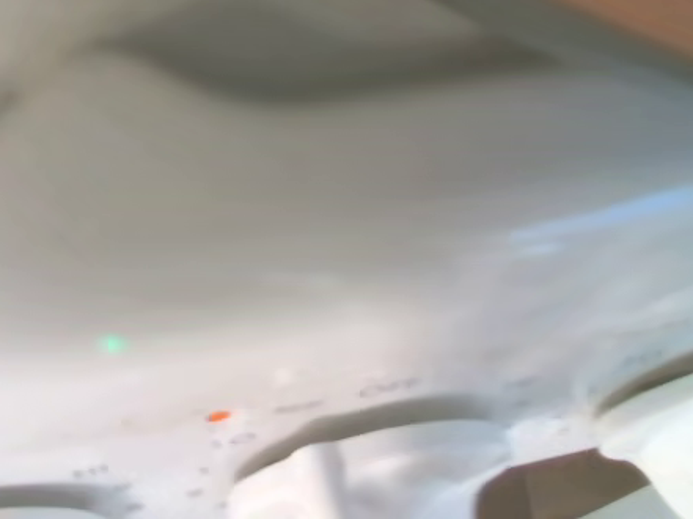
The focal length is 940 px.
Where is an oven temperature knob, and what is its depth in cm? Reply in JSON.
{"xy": [426, 471], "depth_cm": 14.8}
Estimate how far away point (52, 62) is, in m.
0.118
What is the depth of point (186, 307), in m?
0.110
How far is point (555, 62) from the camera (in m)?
0.120
